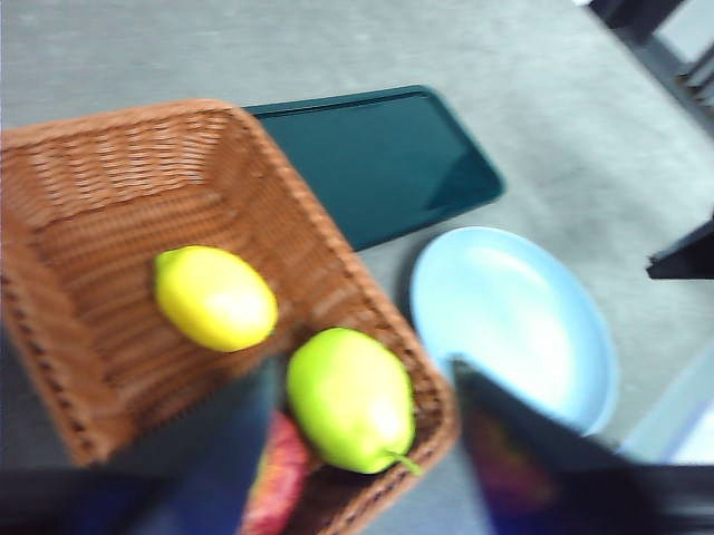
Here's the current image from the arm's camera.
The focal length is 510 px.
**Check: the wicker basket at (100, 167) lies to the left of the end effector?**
yes

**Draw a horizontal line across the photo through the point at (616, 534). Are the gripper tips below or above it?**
above

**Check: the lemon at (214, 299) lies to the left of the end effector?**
yes

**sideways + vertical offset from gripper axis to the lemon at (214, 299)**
left 9 cm; down 5 cm

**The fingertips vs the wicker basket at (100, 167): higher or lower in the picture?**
lower

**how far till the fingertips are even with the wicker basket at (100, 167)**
23 cm

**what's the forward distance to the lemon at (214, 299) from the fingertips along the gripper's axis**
16 cm

